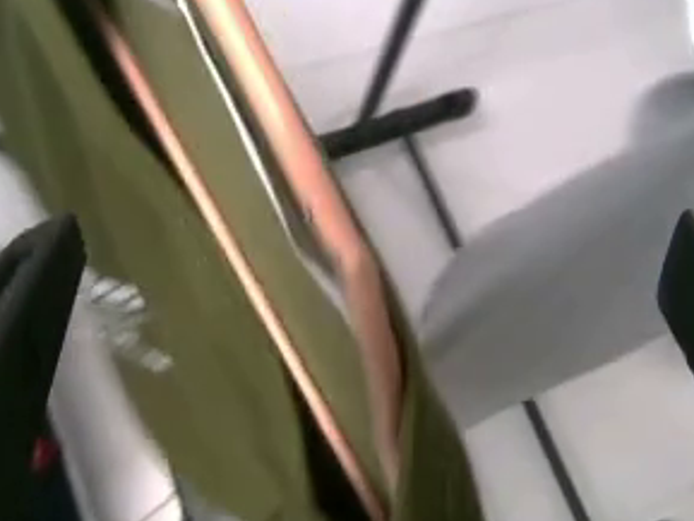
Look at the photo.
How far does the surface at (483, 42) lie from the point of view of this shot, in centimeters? 132.8 cm
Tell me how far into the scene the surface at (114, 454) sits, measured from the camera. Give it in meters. 0.821 m
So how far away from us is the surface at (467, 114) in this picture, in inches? 50.1 in
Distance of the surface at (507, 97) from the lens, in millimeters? 1306 mm
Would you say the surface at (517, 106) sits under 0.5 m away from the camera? no
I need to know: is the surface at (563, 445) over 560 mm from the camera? yes
